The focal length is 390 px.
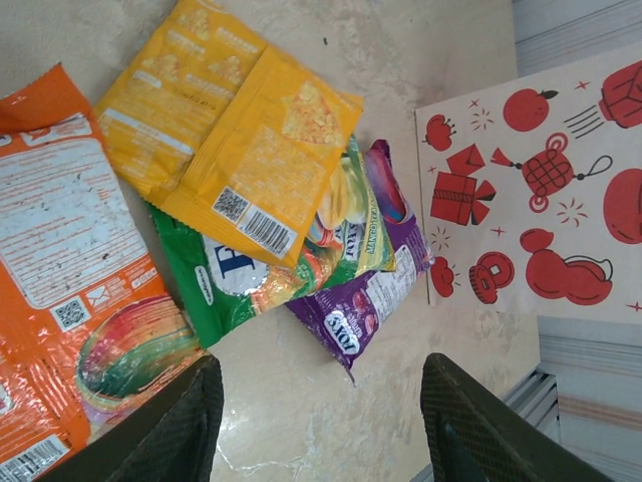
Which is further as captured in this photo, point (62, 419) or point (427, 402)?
point (62, 419)

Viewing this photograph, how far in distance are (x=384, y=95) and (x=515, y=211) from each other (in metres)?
0.161

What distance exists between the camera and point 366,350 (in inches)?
13.54

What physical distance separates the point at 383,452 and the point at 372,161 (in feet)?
0.858

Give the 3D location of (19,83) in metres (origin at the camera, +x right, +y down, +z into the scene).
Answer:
(-0.140, -0.073, 0.182)

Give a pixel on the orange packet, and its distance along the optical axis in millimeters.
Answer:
(60,251), 166 millimeters

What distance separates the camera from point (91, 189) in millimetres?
179

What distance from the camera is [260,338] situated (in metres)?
0.268

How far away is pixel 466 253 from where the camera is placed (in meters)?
0.378

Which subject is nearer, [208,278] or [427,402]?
[427,402]

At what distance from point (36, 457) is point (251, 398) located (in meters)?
0.123

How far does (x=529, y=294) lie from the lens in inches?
13.40

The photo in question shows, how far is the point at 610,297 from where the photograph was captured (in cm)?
29.8

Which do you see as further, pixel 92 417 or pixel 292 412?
pixel 292 412

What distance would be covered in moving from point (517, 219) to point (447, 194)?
0.071 metres

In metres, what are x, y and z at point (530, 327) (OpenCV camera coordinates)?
(0.338, 0.142, 0.615)

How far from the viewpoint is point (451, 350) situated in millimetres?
444

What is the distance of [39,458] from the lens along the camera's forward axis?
0.545 ft
